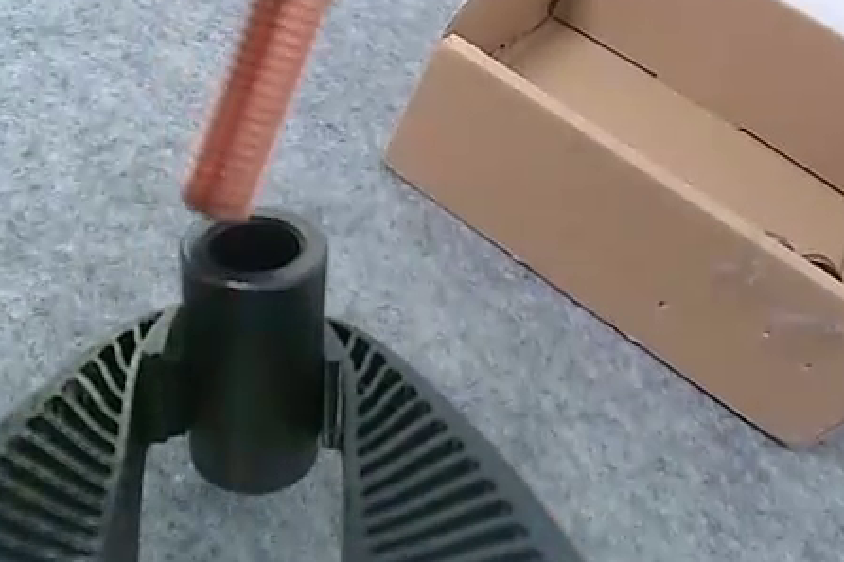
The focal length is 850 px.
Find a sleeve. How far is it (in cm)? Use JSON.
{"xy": [250, 371], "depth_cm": 10.7}
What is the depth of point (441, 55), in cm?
31.1
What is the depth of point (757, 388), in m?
0.302
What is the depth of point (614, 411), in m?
0.301
